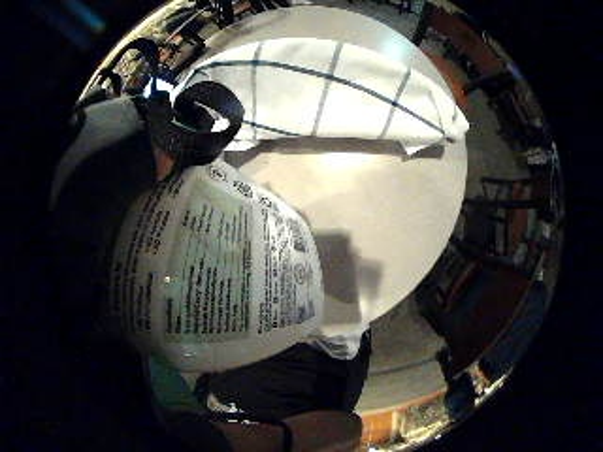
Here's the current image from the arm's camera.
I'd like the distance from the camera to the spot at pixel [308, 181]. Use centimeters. 14.9cm
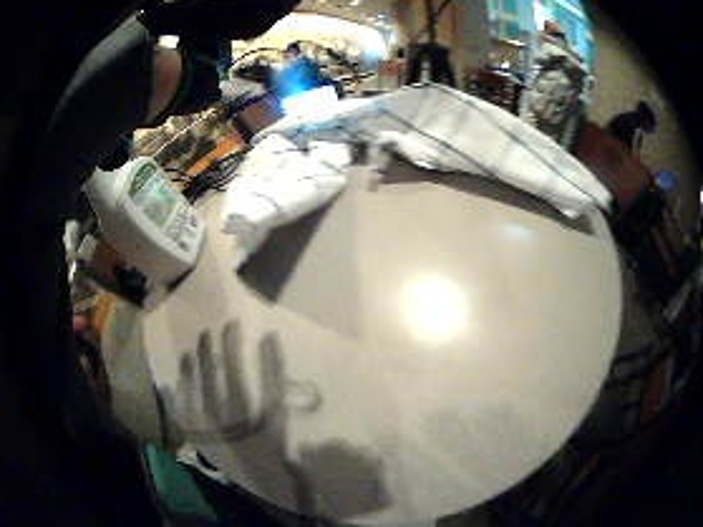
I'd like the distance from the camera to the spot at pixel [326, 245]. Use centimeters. 17.6cm
